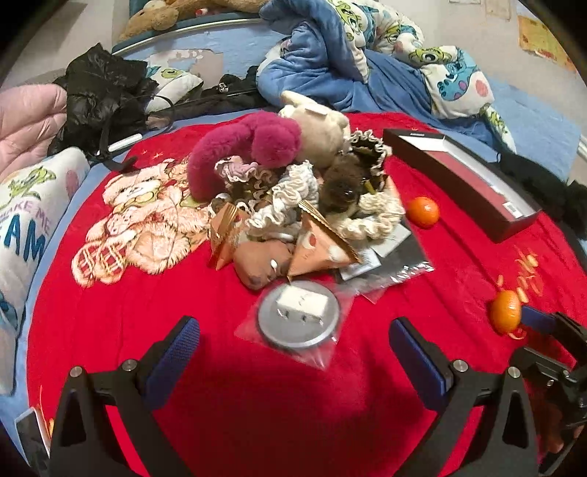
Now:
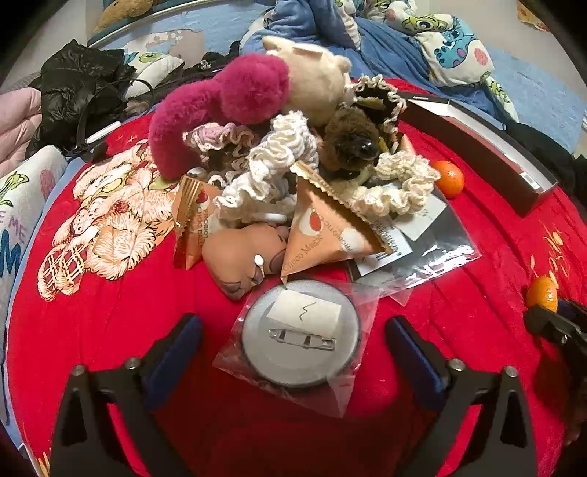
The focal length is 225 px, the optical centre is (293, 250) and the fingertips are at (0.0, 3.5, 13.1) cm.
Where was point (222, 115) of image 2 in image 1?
[249, 156]
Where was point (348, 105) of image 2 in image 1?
[345, 153]
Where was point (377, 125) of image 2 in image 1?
[367, 169]
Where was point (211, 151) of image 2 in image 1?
[237, 182]
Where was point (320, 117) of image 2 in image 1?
[323, 160]
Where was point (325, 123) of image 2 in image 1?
[327, 165]
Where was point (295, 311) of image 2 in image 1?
[296, 299]
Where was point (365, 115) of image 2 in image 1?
[358, 160]
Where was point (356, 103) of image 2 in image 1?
[352, 151]
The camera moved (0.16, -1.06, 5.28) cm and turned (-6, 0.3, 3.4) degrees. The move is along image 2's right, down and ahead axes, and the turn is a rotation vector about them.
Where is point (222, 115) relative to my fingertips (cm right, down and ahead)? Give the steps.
Same point in image 1: (249, 156)
Lens distortion: too large to triangulate
Depth ≈ 14.0 cm
Right of the camera ≈ -5.3 cm
Down from the camera ≈ -10.1 cm
From the fingertips = (right, down, depth) − fingertips = (-5.3, -10.1, 14.0) − (0.0, 3.5, 13.1) = (-5.3, -13.6, 0.9) cm
If I closed now, would that point be between the fingertips? no
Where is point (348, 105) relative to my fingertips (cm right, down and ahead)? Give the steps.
Same point in image 1: (345, 153)
Lens distortion: too large to triangulate
Depth ≈ 13.9 cm
Right of the camera ≈ 4.1 cm
Down from the camera ≈ -10.8 cm
From the fingertips = (right, down, depth) − fingertips = (4.1, -10.8, 13.9) − (0.0, 3.5, 13.1) = (4.1, -14.3, 0.8) cm
If I closed now, would that point be between the fingertips? no
